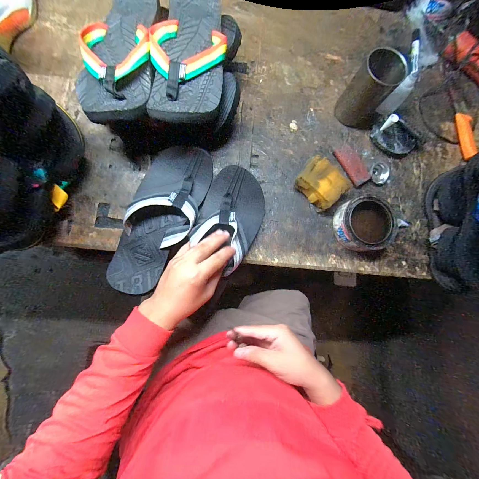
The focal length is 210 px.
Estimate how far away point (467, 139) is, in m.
0.466
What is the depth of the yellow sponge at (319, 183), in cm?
41.7
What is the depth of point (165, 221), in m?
0.345
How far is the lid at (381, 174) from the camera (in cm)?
45.2
